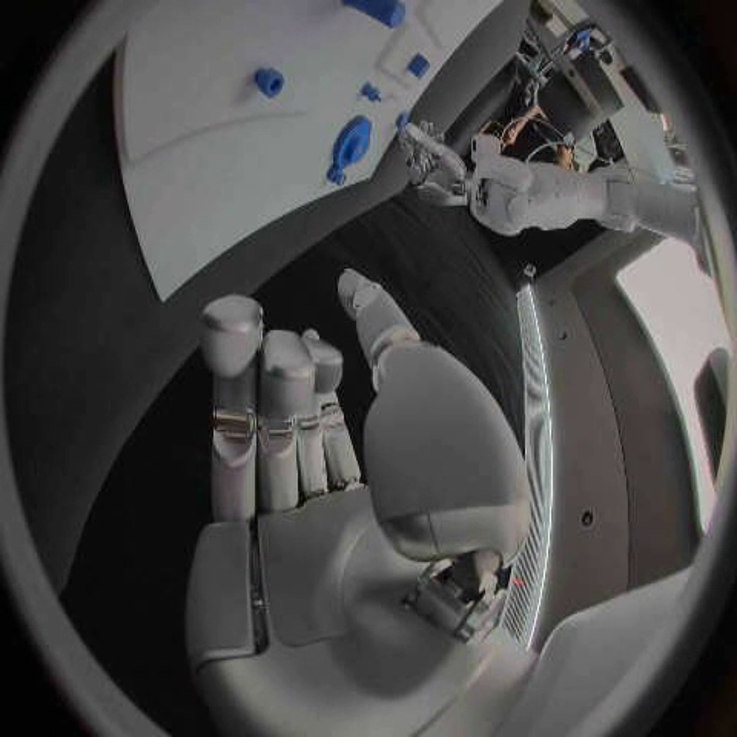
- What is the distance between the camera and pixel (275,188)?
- 16.9 cm
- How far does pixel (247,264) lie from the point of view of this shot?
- 23.9 cm
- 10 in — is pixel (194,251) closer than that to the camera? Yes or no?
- yes
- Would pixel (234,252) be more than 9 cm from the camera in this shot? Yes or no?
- yes
